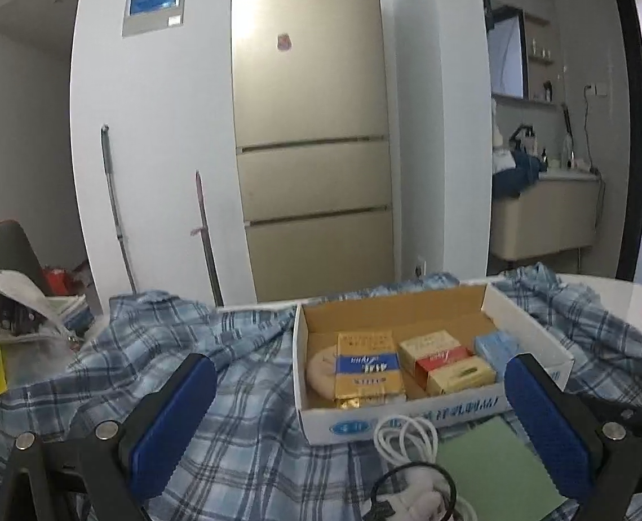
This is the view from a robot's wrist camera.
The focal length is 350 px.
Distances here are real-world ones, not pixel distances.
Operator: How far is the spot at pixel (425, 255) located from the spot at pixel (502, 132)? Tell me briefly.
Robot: Roughly 0.90m in a straight line.
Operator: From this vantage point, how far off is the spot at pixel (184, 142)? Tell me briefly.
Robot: The spot at pixel (184, 142) sits about 1.47m away.
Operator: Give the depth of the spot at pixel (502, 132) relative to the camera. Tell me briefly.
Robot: The spot at pixel (502, 132) sits about 1.68m away.
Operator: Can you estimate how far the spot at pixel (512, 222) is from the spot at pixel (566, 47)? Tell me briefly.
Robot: The distance is about 1.43m.
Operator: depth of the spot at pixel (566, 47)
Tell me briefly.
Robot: I'd estimate 1.51m.
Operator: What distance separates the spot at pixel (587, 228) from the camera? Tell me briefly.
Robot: 1.46m from the camera.
